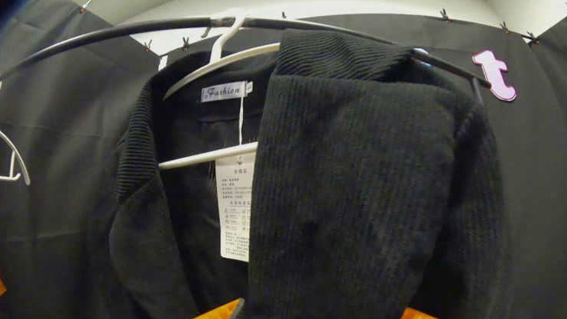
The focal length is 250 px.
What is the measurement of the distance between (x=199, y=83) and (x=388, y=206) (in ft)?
0.696

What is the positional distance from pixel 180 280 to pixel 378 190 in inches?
7.13

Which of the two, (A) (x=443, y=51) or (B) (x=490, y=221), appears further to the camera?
(A) (x=443, y=51)

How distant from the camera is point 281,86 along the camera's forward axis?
12.4cm

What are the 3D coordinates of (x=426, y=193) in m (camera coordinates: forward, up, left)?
(0.092, -0.015, -0.062)

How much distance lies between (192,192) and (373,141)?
168mm

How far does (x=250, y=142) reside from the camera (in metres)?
0.197

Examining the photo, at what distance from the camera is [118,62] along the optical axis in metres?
0.957

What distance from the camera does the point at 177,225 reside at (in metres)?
0.205

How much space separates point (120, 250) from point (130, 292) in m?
0.044

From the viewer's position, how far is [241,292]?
17.9 cm

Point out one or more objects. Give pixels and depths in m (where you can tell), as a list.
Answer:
- hanger (216, 62)
- rail (118, 32)
- jacket (346, 226): 0.104 m

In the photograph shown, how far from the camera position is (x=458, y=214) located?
0.301ft

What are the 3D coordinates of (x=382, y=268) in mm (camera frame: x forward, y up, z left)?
(90, -53, -43)

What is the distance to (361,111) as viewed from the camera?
113 millimetres

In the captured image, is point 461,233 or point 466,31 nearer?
point 461,233

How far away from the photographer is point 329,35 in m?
0.150

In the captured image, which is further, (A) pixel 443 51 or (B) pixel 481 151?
(A) pixel 443 51
